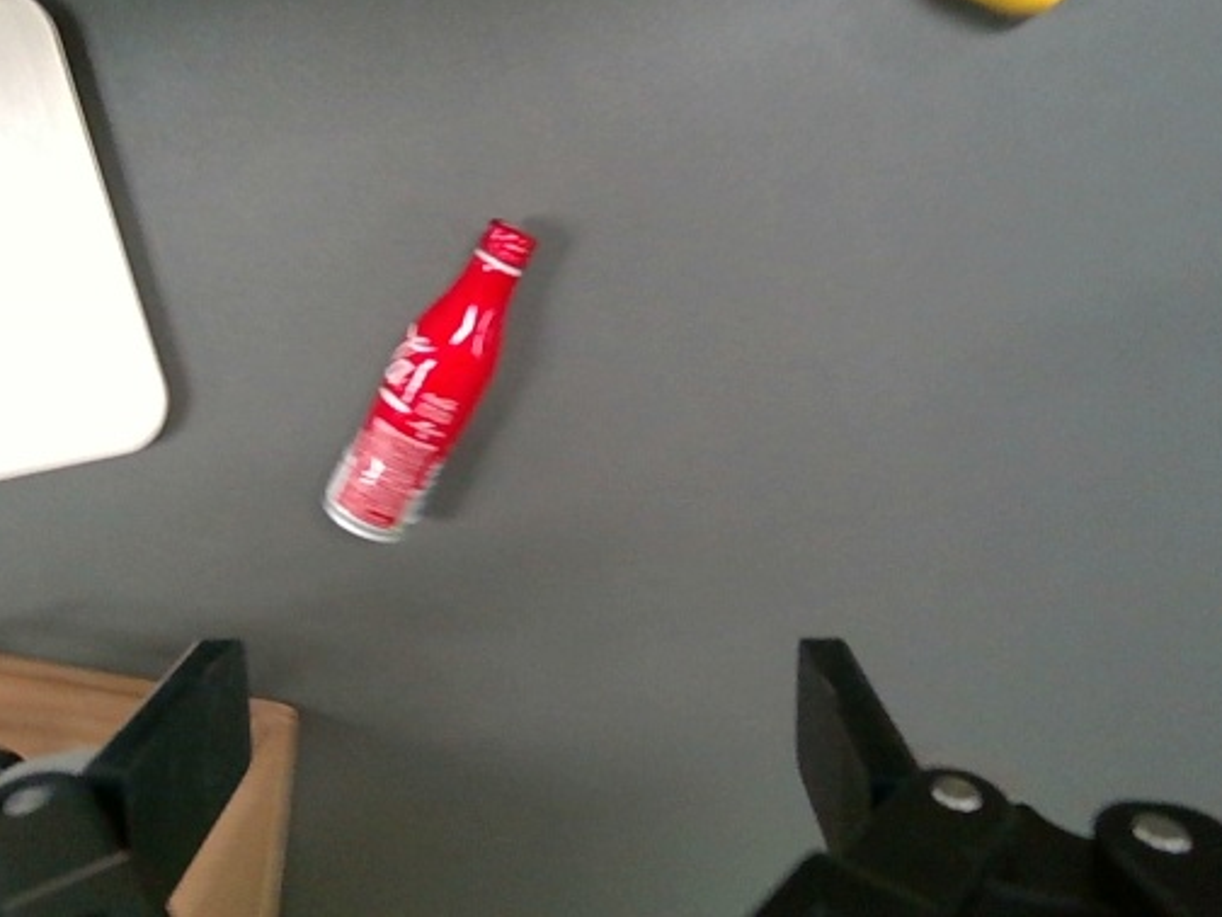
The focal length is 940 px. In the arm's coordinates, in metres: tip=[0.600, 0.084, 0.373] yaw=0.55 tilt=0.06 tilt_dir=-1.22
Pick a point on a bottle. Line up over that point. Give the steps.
Bottle: at (440, 372)
Spot straight below the gripper: (564, 305)
Offset right in the image: about -0.064 m
Offset up in the image: about -0.025 m
Image right, in the arm's axes = (cos(yaw), sin(yaw)) = (cos(0.55), sin(0.55)) = (0.853, 0.523)
Image up, in the arm's axes = (-sin(yaw), cos(yaw)) = (-0.523, 0.853)
Move = offset right * image right + offset up * image up = -0.064 * (0.853, 0.523) + (-0.025) * (-0.523, 0.853) = (-0.042, -0.055) m
Goal = tip + move = (0.600, 0.084) + (-0.042, -0.055) = (0.558, 0.029) m
Length of the move = sqrt((-0.042)^2 + (-0.055)^2) = 0.069 m
Lined up already (within 0.02 m)? 0.069 >= 0.02, so no
